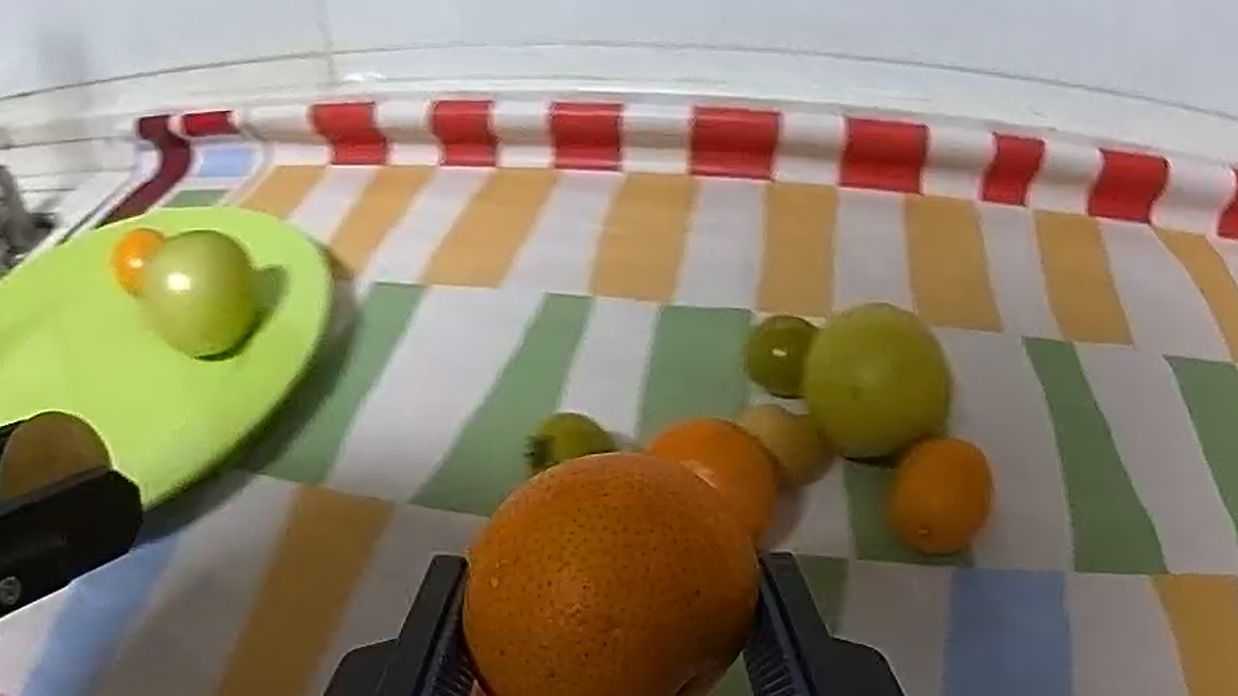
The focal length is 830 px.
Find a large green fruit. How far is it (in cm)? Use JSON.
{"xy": [877, 384], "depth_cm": 23.4}
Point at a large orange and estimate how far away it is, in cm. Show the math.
Location: (714, 450)
Opposite edges: (676, 423), (774, 504)
Apparent size = sqrt((774 - 676)^2 + (504 - 423)^2) = 127 px
Actual size: about 3.5 cm
Distance from the camera = focal length * actual size / apparent size = 830 * 3.5 / 127 = 22.9 cm
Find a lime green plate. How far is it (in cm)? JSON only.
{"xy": [52, 335], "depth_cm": 32.6}
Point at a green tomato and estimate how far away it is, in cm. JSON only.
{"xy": [201, 282], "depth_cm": 28.8}
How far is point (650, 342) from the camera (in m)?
0.311
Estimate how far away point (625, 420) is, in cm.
28.0
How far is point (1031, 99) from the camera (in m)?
0.364
